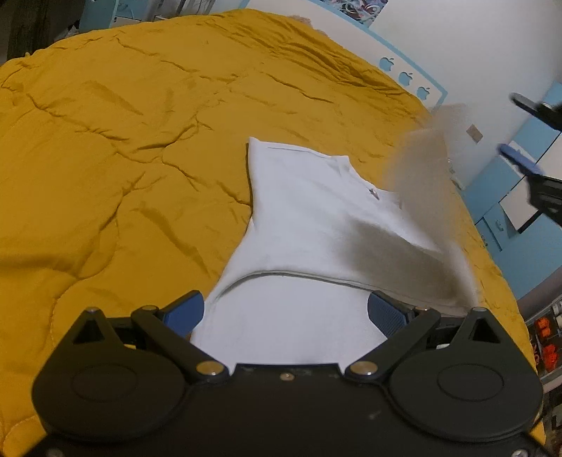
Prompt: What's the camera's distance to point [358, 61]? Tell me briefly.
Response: Approximately 44.5 inches.

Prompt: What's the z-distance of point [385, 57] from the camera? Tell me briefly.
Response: Close to 50.6 inches.

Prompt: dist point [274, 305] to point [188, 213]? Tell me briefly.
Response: Straight line: 4.3 inches.

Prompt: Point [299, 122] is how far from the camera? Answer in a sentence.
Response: The depth is 19.4 inches.

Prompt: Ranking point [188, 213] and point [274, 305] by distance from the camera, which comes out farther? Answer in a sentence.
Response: Point [188, 213] is more distant.

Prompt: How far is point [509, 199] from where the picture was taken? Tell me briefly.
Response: Roughly 53.4 inches from the viewpoint.

